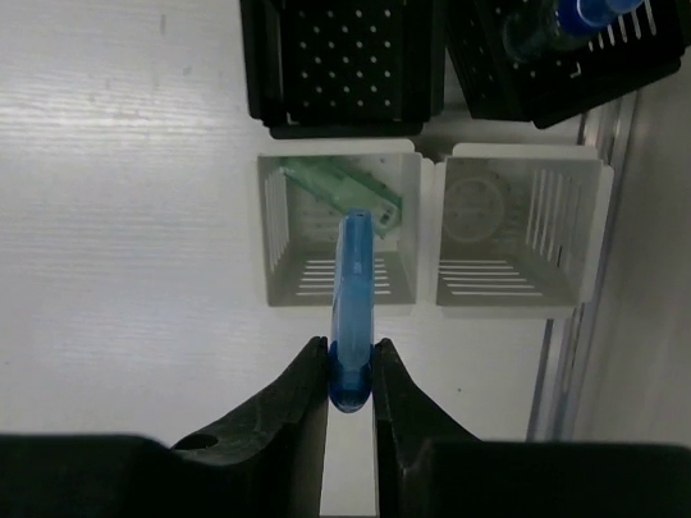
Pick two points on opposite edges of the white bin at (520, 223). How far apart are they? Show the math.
True size ~ 8.4 cm
Opposite edges: (519, 315), (523, 144)
Size in pixels = sqrt((523 - 519)**2 + (315 - 144)**2) = 171 px
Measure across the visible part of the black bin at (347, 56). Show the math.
True size ~ 8.4 cm
Opposite edges: (245, 59), (443, 59)
Size in pixels = 443 - 245 = 198 px
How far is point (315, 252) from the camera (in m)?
0.343
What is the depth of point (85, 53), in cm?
30.4
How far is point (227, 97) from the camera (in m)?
0.315
